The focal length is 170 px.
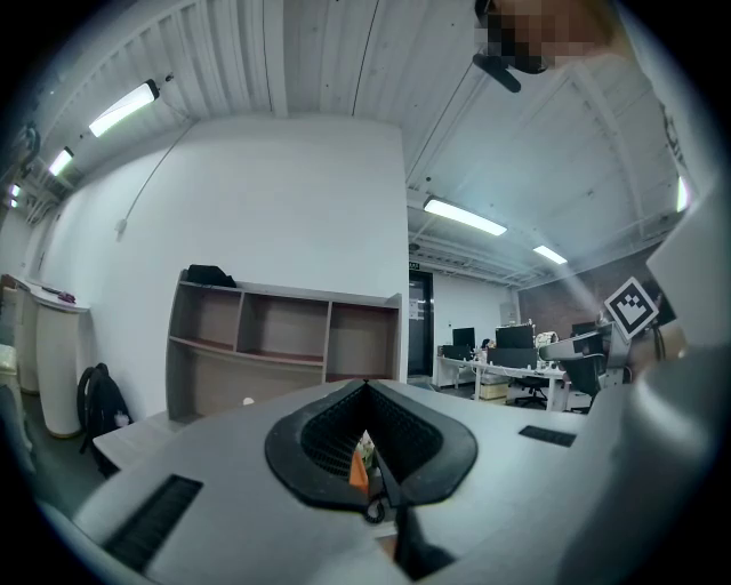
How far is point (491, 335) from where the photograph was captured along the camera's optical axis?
382.6 centimetres

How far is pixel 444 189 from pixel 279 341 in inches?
91.40

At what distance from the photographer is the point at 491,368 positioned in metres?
2.040

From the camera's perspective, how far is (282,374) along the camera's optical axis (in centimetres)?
60.0

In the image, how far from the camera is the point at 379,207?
2.872 feet

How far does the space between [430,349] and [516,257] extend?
2862 mm

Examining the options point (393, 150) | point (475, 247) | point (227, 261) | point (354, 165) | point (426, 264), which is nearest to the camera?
point (227, 261)

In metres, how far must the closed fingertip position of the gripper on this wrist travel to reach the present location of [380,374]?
0.641

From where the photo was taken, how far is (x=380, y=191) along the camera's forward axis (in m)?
0.906

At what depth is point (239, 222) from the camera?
0.689 metres

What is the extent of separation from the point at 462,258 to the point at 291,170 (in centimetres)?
374.5

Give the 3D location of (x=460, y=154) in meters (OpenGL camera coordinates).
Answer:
(0.968, 1.408, -1.340)

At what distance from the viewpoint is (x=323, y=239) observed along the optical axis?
2.501ft

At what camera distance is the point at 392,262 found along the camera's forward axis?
814 mm

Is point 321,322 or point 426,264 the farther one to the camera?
point 426,264

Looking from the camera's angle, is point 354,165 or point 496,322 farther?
point 496,322

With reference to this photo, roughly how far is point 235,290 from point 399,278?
0.678m

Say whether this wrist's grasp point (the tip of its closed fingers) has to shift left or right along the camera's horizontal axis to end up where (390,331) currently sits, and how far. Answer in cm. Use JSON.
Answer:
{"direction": "right", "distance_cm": 9.1}

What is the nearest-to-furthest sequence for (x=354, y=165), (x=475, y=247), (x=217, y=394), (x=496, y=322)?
(x=217, y=394) < (x=354, y=165) < (x=475, y=247) < (x=496, y=322)

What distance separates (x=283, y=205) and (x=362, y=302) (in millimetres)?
635

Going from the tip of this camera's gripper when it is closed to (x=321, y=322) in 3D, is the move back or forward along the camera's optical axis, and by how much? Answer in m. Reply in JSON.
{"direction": "forward", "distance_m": 0.572}

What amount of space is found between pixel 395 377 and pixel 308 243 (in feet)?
2.172

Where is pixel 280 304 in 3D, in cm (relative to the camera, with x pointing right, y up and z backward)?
(-35.0, -4.9, -66.1)

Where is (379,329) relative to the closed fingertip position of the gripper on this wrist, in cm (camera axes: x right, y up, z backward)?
(5.2, -10.6, -61.5)

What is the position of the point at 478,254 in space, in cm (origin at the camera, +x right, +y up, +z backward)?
(216.4, 74.3, -293.7)

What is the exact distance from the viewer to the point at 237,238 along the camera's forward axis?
67.2 centimetres
